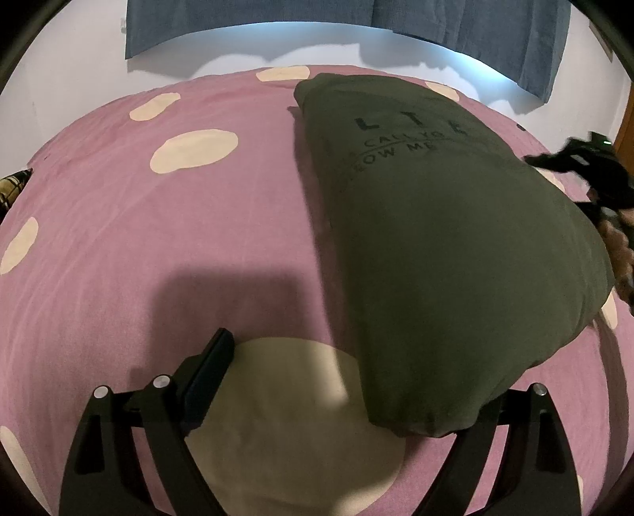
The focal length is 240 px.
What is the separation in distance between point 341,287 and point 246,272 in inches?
2.14

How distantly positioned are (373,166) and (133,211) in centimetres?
19.1

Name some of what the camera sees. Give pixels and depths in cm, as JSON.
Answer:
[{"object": "folded dark green shirt", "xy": [447, 246], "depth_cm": 7.1}, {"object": "pink spotted bed", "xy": [158, 246], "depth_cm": 14.0}]

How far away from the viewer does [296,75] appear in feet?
1.134

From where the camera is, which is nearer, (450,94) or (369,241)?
(369,241)

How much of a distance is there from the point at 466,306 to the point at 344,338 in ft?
0.219

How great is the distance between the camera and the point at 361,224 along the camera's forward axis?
0.098m

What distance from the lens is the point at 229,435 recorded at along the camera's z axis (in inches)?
3.33

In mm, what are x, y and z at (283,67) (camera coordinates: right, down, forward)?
(-74, -400, 367)

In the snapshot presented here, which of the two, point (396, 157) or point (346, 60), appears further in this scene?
point (346, 60)

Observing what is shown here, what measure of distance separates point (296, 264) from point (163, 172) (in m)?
0.171

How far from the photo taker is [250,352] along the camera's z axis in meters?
0.108

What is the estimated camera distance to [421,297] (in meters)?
0.071

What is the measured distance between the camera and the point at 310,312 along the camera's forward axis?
0.123 meters

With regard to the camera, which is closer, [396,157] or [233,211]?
[396,157]

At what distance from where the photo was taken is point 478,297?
0.061 m

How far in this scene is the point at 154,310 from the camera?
0.115 metres

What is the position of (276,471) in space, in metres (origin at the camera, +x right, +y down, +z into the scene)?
(-0.019, 0.089, 0.077)
